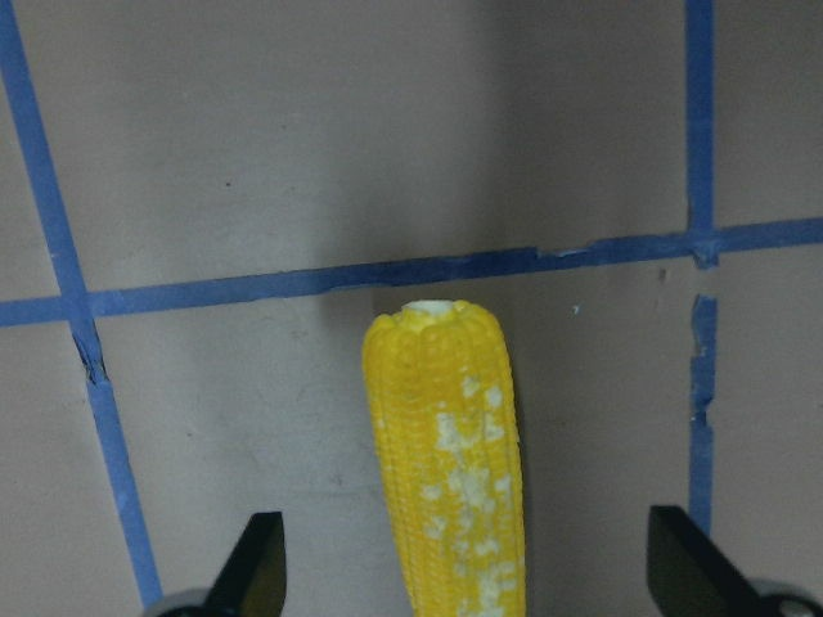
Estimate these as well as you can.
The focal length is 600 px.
Along the approach direction, how far is the corn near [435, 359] past the fingertips? I need it in metres. Answer: Around 0.033 m to go.
If I want the fingers aimed exactly at the corn, how do I shift them without going forward? I need it in metres. Answer: 0.006 m left and 0.039 m up, roughly.
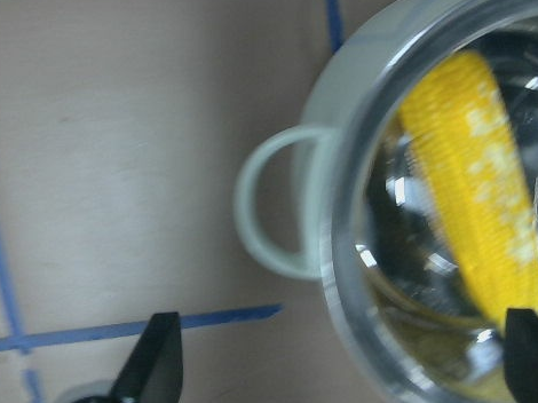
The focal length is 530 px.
Along the approach direction, how far is the corn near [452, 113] past the fingertips? I need it in metres. Answer: Around 0.111 m to go.
If I want the fingers aimed exactly at the corn, how do I shift them without going forward? I need it in metres. Answer: 0.064 m right and 0.055 m up, roughly.
